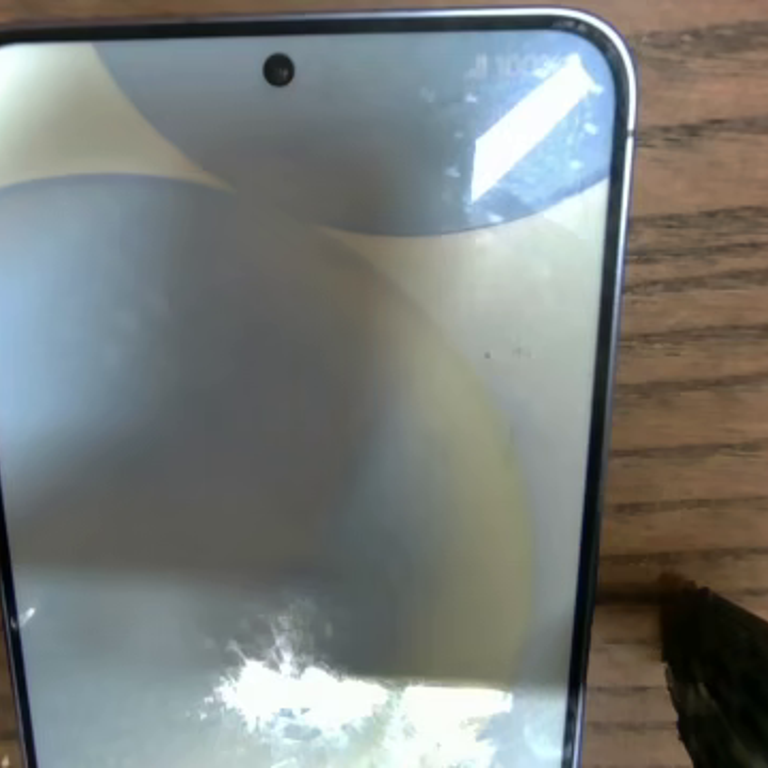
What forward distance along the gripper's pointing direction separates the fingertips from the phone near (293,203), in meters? Along where the gripper points, the separation between its tips and the phone near (293,203) is 0.014 m.
